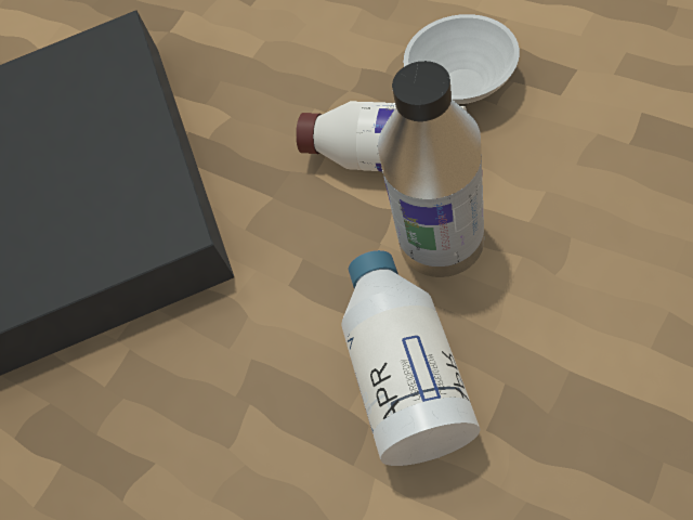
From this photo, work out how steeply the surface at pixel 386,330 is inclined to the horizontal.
8°
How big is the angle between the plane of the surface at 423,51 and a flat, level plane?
56°
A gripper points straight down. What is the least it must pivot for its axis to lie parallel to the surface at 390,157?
28°
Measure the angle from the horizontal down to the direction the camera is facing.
58°
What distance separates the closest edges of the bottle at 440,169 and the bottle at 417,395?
1.2 centimetres
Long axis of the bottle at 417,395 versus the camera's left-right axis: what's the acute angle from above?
75°
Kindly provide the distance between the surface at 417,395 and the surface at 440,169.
12.4 centimetres
